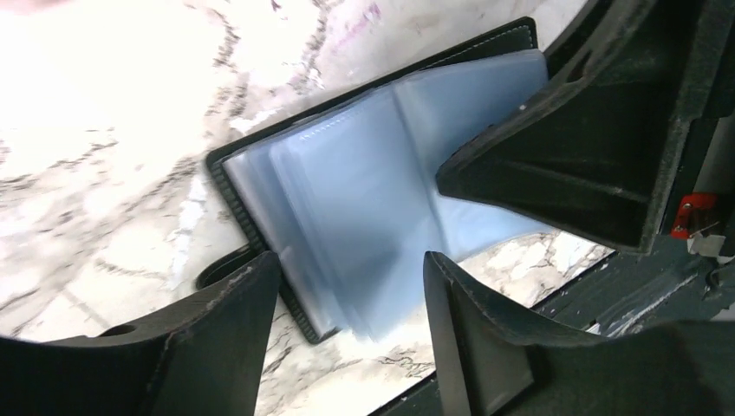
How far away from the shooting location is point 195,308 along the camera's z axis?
0.088 m

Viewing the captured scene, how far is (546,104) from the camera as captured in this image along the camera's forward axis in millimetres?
111

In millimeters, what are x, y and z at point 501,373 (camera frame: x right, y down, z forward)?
(23, 29, 67)

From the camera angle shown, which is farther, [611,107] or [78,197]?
[78,197]

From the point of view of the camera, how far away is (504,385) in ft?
0.215

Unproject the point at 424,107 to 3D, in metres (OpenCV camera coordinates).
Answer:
(0.021, -0.042, 0.148)

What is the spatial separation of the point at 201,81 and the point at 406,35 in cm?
8.5

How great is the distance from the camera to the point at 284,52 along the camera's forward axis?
0.145 m

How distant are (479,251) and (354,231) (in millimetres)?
74

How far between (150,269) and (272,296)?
0.058 m

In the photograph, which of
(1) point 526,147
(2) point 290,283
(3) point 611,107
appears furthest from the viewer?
(2) point 290,283

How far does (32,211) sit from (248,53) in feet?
0.315

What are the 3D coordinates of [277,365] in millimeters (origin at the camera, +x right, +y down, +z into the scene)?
(-47, 77, 187)

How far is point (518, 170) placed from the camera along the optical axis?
0.135m

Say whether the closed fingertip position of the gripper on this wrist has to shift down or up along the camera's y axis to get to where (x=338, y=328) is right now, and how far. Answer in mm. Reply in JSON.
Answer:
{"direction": "down", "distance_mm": 38}

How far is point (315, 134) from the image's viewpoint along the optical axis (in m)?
0.138

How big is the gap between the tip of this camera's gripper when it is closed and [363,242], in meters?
0.012

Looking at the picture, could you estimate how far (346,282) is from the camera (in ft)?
0.528

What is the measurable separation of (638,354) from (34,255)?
18.1cm

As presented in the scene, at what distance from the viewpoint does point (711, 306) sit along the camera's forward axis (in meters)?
0.313

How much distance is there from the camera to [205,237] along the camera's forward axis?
0.513 ft

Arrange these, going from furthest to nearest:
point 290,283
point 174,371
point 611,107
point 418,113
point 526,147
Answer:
point 290,283
point 418,113
point 526,147
point 611,107
point 174,371

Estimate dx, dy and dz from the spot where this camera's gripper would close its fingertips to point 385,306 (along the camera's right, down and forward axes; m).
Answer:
(0.014, 0.025, 0.024)

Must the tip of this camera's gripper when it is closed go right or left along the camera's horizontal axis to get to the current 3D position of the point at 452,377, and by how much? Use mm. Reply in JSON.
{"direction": "right", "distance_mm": 30}

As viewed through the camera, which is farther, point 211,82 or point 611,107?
point 211,82

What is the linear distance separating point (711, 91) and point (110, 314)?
207mm
